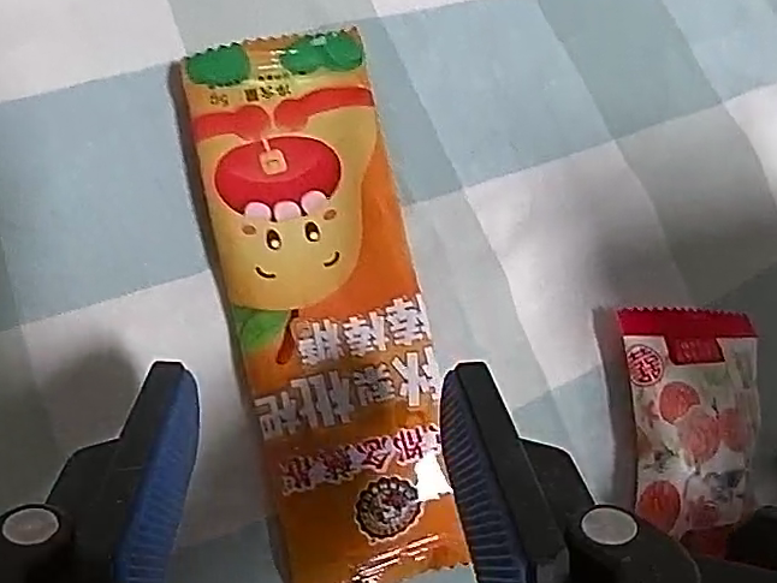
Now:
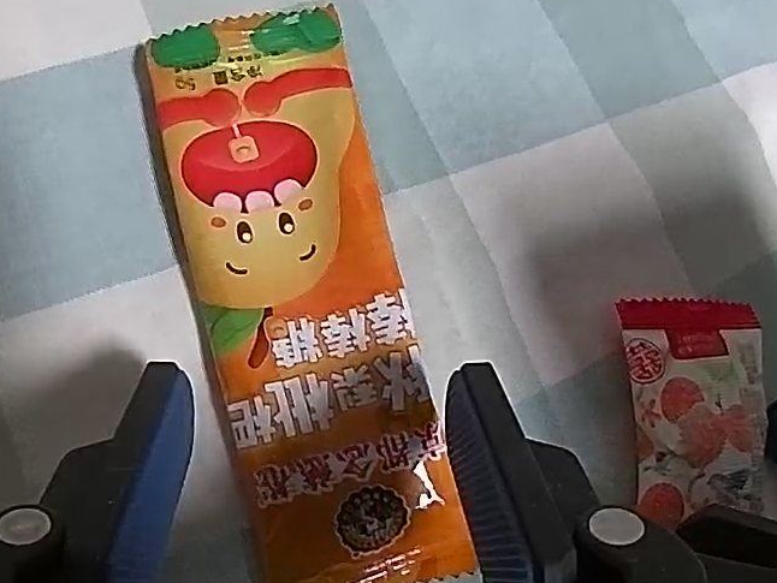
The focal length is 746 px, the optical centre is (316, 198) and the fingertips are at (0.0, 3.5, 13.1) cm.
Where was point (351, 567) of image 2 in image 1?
[368, 553]
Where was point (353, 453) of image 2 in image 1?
[371, 446]
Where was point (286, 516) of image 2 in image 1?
[309, 503]
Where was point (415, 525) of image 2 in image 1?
[428, 514]
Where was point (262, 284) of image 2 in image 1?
[289, 288]
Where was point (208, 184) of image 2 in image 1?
[240, 194]
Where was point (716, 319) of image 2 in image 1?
[713, 327]
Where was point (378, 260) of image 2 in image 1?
[397, 267]
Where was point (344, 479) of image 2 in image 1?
[363, 469]
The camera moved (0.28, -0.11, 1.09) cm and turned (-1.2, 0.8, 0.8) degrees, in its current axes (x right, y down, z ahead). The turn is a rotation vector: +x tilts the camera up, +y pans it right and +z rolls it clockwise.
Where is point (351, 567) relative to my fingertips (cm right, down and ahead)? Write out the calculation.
Match in image 1: (368, 553)
Lens distortion: noticeable, but triangulation still works here
Corrected for the turn = (368, 553) rotated by (1.2, -0.8, -0.8) degrees = (362, 533)
Parallax in y = 533 - 567 = -34 px
Pixels from centre = 533 - 198 = 335 px
Depth = (focal length × move down - pixels from centre × move ahead) / parallax = (746 × (-0.11) - 335 × 1.09) / (-34) = (-82.06 - 365.15) / (-34) = -447.21 / (-34) = 13.2 cm
Right of the camera ≈ 0.7 cm
Down from the camera ≈ 7.2 cm
Offset = (right, down, depth) - fingertips = (0.7, 7.2, 13.2) - (0.0, 3.5, 13.1) = (0.7, 3.7, 0.1) cm
Would closing now pinch that exact spot? no
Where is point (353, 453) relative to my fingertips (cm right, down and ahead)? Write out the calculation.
Match in image 1: (371, 446)
Lens distortion: small
Corrected for the turn = (371, 446) rotated by (1.2, -0.8, -0.8) degrees = (364, 428)
Parallax in y = 428 - 453 = -25 px
Pixels from centre = 428 - 198 = 230 px
Depth = (focal length × move down - pixels from centre × move ahead) / parallax = (746 × (-0.11) - 230 × 1.09) / (-25) = (-82.06 - 250.7) / (-25) = -332.76 / (-25) = 13.3 cm
Right of the camera ≈ 0.7 cm
Down from the camera ≈ 4.7 cm
Offset = (right, down, depth) - fingertips = (0.7, 4.7, 13.3) - (0.0, 3.5, 13.1) = (0.7, 1.2, 0.2) cm
Would closing now pinch that exact spot? maybe
